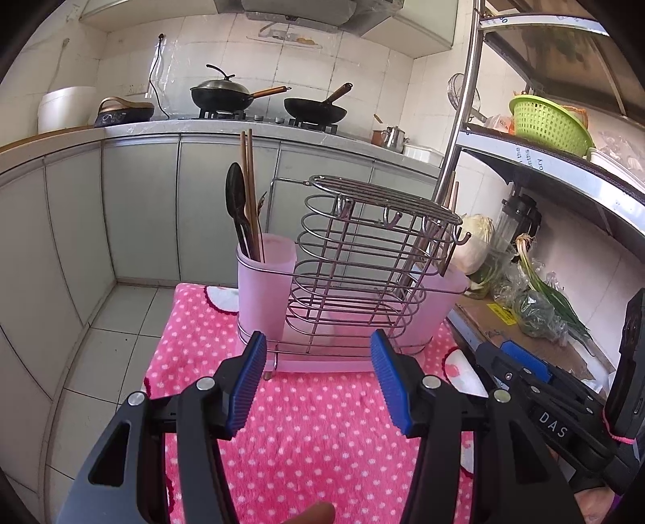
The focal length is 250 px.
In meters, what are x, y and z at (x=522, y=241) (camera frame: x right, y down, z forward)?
(0.508, -0.080, 0.469)

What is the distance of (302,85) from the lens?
1139mm

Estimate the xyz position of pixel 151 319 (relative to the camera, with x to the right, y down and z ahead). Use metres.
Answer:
(-0.720, 0.198, 0.869)

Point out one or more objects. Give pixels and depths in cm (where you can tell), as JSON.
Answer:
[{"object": "green basket", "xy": [548, 125]}, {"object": "pink dotted cloth", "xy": [315, 423], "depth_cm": 25.3}, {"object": "wire utensil rack", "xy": [363, 266]}, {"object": "black spoon", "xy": [236, 202], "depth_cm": 20.5}]

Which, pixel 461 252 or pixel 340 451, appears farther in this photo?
pixel 461 252

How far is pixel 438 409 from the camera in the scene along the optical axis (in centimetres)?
6.3

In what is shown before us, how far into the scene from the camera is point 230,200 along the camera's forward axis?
0.199 metres

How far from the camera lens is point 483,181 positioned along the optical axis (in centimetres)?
80.8

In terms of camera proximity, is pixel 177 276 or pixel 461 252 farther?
pixel 177 276

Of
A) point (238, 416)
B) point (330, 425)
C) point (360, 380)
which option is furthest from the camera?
point (360, 380)

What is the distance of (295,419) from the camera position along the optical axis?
253mm

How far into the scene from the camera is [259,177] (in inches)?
34.75

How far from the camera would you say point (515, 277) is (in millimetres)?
486

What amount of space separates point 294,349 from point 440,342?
27.8 cm

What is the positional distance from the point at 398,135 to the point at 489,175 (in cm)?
55.7

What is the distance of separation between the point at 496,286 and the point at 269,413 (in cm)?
60.5

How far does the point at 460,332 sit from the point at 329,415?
0.382m

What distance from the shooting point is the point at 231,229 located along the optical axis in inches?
38.25
